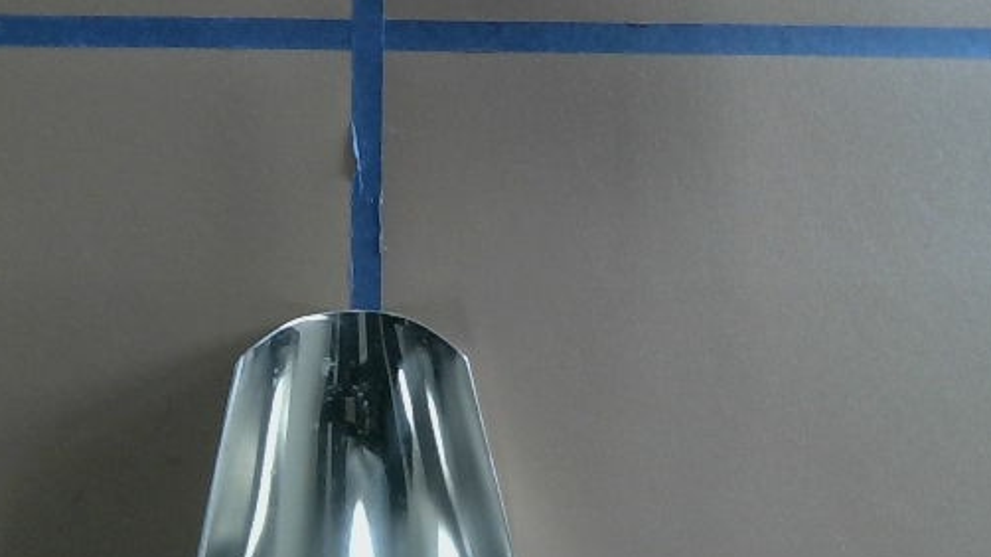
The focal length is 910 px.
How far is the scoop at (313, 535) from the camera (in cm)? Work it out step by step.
True size ≈ 9.1 cm
Opposite edges: (204, 535), (508, 535)
Size in the image = 508 - 204 = 304 px
Depth = focal length · true size / size in the image = 910 · 9.1 / 304 = 27.2 cm
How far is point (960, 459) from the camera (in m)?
0.31
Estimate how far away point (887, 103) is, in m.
0.30
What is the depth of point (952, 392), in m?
0.31
